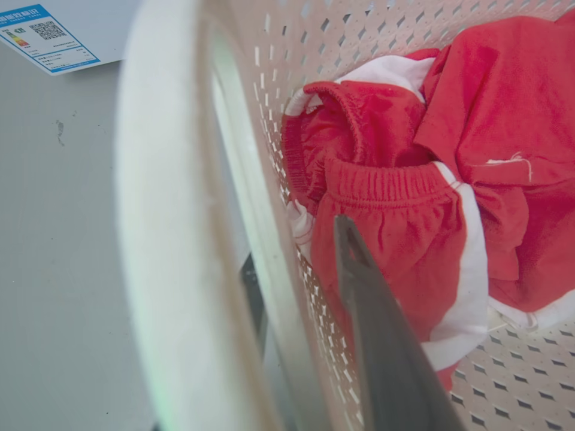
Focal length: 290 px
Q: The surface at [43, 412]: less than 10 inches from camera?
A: No.
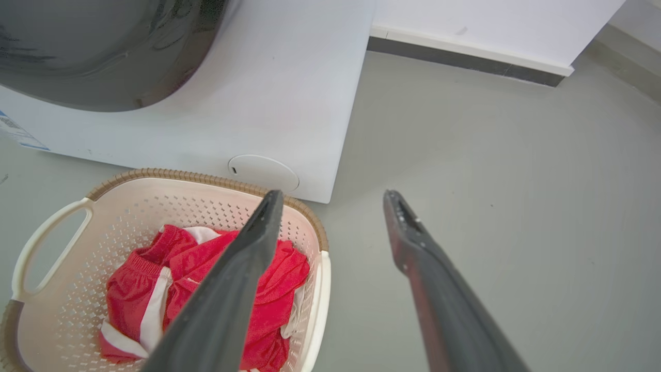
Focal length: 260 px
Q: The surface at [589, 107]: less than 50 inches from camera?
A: Yes.
